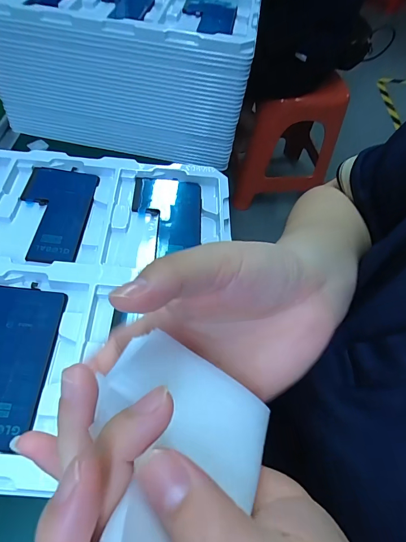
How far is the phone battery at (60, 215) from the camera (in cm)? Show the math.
Edge pixels: (50, 168), (50, 263)
Actual size ≈ 8.7 cm
Size in the image = 263 - 168 = 95 px
Focal length ≈ 340 px
Distance = focal length · actual size / size in the image = 340 · 8.7 / 95 = 31.1 cm
